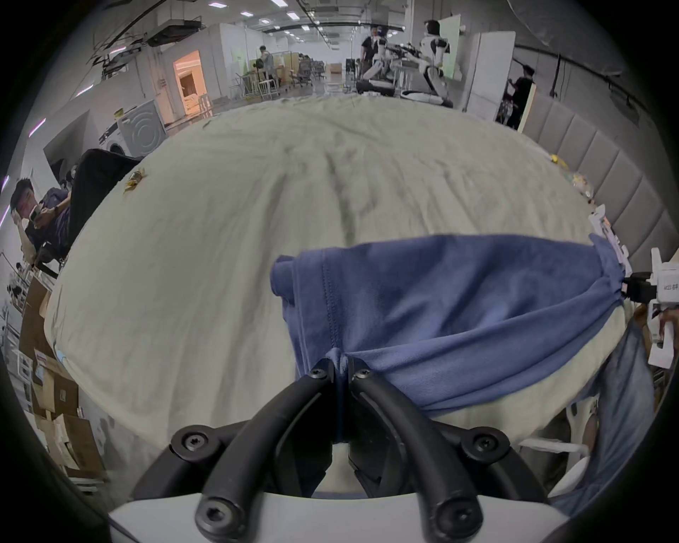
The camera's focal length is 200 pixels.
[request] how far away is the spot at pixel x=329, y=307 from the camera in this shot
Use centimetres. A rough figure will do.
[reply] Roughly 13 centimetres.
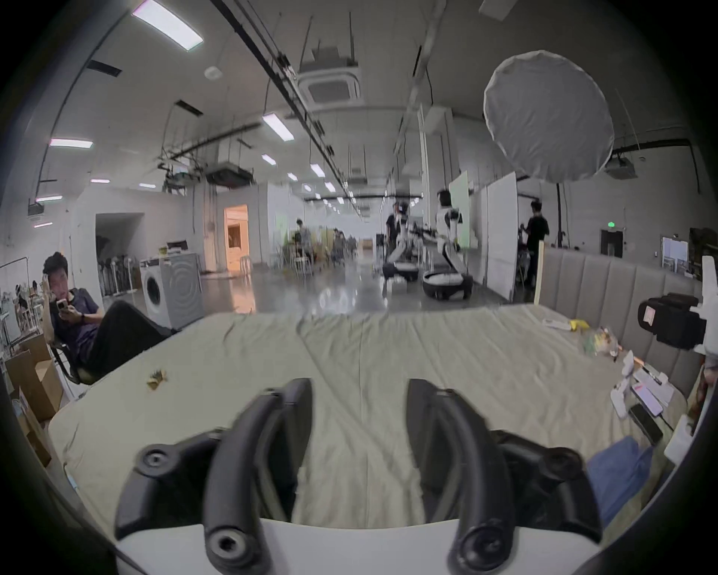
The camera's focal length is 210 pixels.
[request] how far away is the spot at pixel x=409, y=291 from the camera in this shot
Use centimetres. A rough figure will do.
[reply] Roughly 350 centimetres.
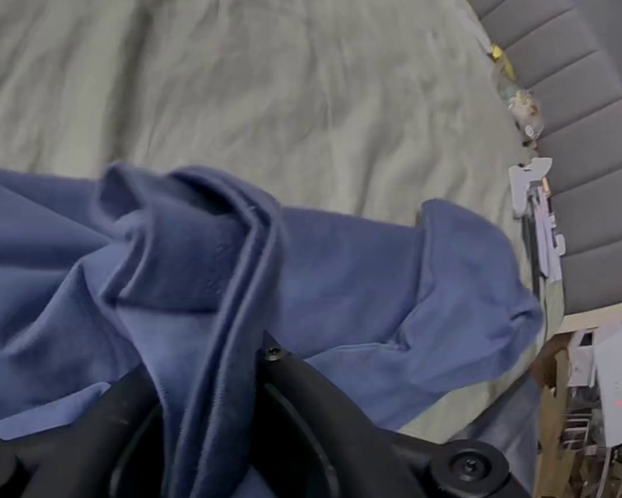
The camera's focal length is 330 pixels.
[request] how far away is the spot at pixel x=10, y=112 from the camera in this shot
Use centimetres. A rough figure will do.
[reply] Roughly 9 centimetres.
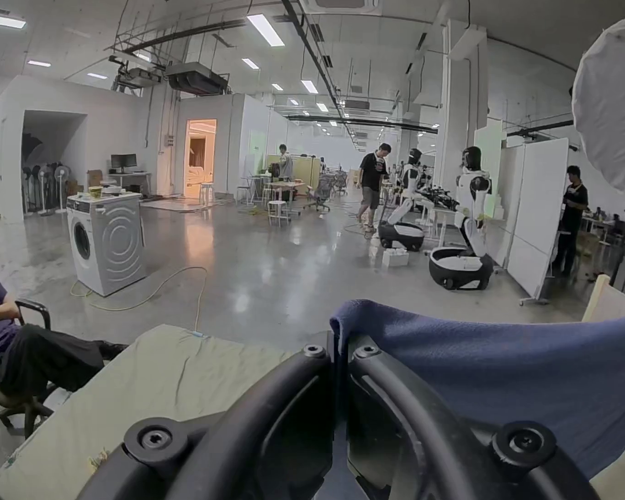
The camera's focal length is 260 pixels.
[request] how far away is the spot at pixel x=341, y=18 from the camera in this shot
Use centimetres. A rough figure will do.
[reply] Roughly 445 centimetres.
